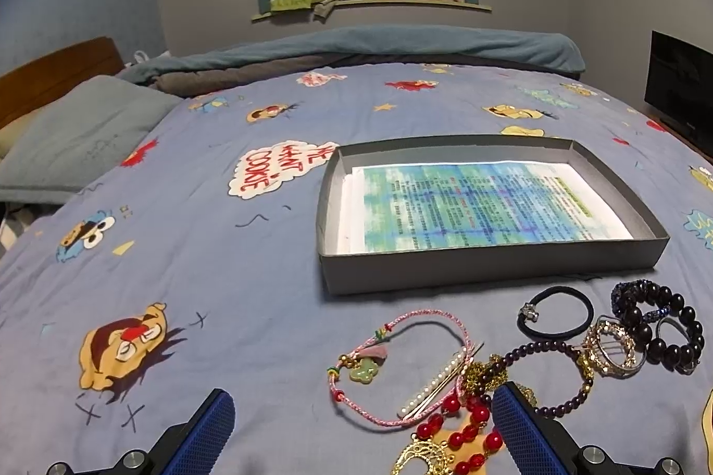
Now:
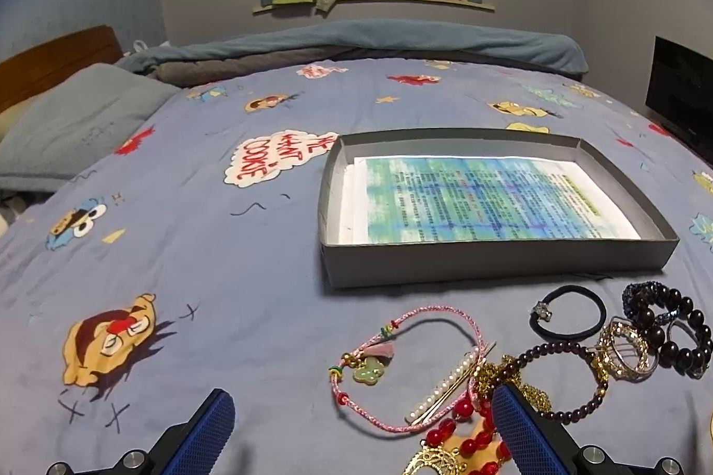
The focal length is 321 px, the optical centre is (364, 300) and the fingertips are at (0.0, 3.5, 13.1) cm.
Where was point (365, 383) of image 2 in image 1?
[360, 382]
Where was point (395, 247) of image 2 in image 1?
[388, 255]
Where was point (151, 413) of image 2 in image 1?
[165, 414]
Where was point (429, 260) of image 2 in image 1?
[422, 267]
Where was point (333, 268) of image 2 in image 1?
[331, 277]
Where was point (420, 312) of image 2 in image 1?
[412, 316]
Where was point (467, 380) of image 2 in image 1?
[455, 378]
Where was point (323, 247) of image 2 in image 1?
[321, 257]
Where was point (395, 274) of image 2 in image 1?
[389, 280]
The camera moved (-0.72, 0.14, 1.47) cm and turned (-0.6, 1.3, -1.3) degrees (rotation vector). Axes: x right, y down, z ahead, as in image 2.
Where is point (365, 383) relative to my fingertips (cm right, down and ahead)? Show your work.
In image 1: (360, 382)
Lens distortion: small
With the camera's turn undone = (360, 382) rotated by (0.6, -1.3, 1.3) degrees = (351, 378)
Disparity in x = 351 - 365 = -14 px
Pixels from centre = 351 - 364 = -13 px
Depth = (focal length * move right - pixels from centre * move ahead) / disparity = (321 * (-0.72) - (-13) * 1.47) / (-14) = (-231.12 - (-19.11)) / (-14) = -212.01 / (-14) = 15.1 cm
Right of the camera = (x - centre x) * depth / focal length = (365 - 364) * 15.1 / 321 = 0.0 cm
Down from the camera = (y - centre y) * depth / focal length = (383 - 300) * 15.1 / 321 = 3.9 cm
From the fingertips = (right, down, depth) - fingertips = (0.0, 3.9, 15.1) - (0.0, 3.5, 13.1) = (0.0, 0.4, 2.0) cm
If I closed now, would that point be between the fingertips? no
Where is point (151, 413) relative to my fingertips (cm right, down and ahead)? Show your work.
In image 1: (165, 414)
Lens distortion: too large to triangulate
Estimated depth ~ 14.2 cm
Right of the camera ~ -11.8 cm
Down from the camera ~ 6.3 cm
From the fingertips = (right, down, depth) - fingertips = (-11.8, 6.3, 14.2) - (0.0, 3.5, 13.1) = (-11.8, 2.8, 1.1) cm
If I closed now, would that point be between the fingertips? no
